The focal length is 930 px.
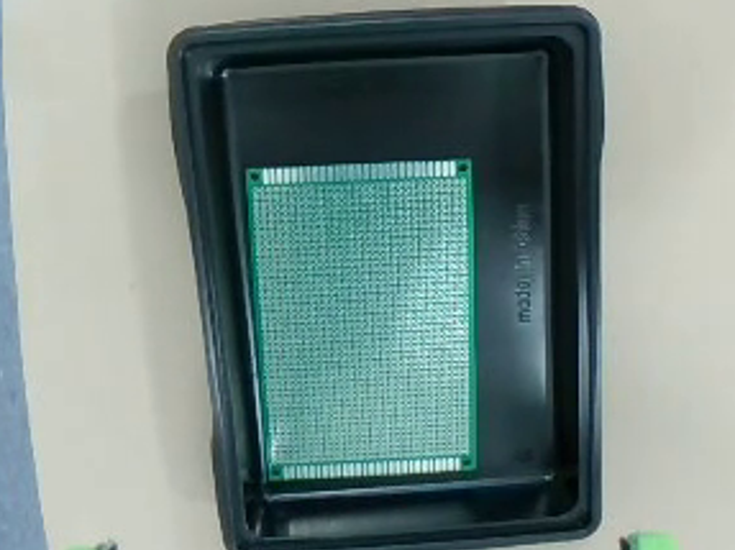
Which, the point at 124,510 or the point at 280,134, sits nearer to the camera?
the point at 280,134

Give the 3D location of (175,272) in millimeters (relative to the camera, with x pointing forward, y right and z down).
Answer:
(328, -69, -1)

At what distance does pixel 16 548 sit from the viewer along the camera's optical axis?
130.4 cm

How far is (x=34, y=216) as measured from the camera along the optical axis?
0.322 meters

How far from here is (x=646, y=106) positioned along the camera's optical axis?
32.1 centimetres

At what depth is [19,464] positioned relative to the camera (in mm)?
1271

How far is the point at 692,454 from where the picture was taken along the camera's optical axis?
13.89 inches

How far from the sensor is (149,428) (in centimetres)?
34.1

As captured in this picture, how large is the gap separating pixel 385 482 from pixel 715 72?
198 mm

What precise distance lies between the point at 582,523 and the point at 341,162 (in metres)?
0.157

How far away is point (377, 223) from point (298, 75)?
0.193 feet

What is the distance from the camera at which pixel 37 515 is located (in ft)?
4.234

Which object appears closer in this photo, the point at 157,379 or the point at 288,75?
the point at 288,75

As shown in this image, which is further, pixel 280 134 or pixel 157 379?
pixel 157 379

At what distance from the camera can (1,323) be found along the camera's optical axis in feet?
4.004

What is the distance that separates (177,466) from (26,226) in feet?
0.354

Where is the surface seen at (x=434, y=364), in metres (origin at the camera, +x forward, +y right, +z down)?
(0.336, 0.024, 0.033)

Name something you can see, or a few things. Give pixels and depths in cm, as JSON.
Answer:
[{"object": "board", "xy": [533, 264], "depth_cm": 32.8}]
